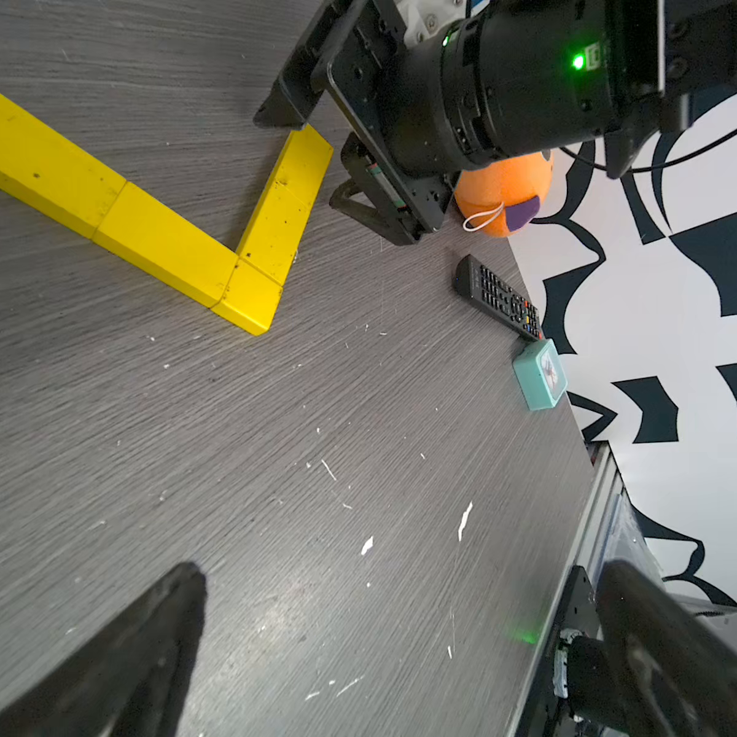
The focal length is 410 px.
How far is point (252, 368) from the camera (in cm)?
24.4
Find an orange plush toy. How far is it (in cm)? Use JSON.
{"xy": [500, 193], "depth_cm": 37.5}
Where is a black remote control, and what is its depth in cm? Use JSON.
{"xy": [479, 285], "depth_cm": 41.4}
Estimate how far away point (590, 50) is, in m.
0.132
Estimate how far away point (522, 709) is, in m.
0.364
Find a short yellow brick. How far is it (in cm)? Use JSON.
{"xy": [147, 234], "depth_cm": 20.1}
